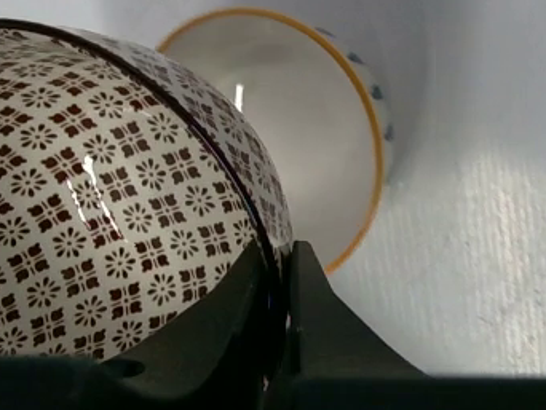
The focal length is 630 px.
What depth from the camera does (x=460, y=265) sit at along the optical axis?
0.882 feet

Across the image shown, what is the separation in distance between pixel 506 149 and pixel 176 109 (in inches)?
6.60

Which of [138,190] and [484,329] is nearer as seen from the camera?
[138,190]

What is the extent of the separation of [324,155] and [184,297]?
12.4 centimetres

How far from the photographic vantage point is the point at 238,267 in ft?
0.40

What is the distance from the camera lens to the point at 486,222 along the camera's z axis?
0.847 feet

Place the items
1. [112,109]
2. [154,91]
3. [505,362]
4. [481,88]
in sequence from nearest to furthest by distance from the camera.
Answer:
[154,91] < [112,109] < [481,88] < [505,362]

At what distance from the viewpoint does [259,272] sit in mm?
121

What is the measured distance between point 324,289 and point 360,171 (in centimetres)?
17.4

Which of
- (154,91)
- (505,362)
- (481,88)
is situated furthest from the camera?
(505,362)

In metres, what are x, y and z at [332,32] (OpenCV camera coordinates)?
(0.026, -0.075, 0.266)

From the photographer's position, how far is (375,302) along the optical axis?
294 millimetres

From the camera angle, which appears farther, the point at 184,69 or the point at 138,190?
the point at 138,190

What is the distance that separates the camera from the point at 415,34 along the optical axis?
25.0cm

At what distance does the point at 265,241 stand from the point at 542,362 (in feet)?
0.63

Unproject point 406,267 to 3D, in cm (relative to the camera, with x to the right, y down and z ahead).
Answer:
(6.0, 2.8, 28.1)

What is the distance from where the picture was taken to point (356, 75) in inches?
8.49

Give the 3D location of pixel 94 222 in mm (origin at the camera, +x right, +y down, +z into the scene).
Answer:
(-52, 5, 187)

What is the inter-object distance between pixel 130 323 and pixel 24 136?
0.06 m

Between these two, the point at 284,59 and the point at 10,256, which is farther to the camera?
the point at 284,59

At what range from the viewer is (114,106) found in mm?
168

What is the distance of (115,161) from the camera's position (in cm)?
18.1

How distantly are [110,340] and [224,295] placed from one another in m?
0.09
